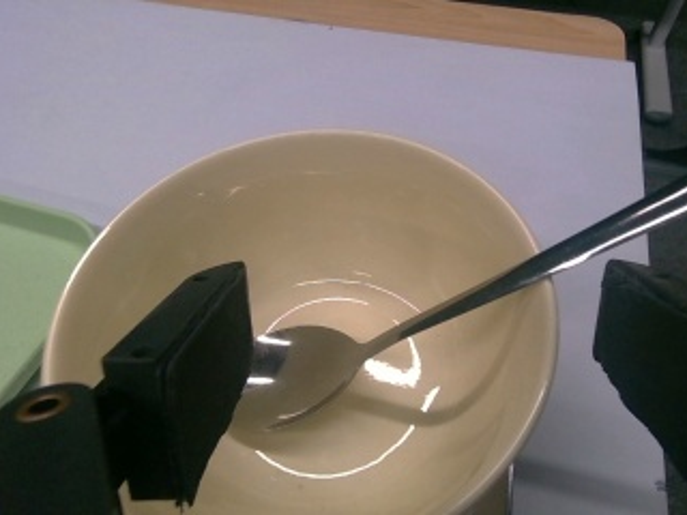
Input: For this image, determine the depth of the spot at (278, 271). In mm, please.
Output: 172
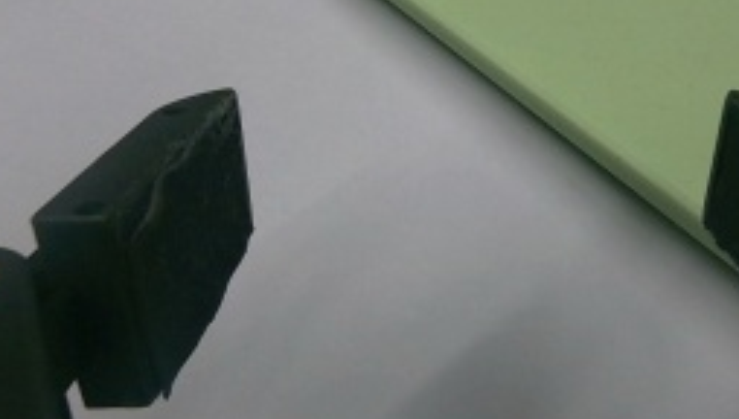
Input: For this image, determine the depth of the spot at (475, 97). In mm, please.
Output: 176
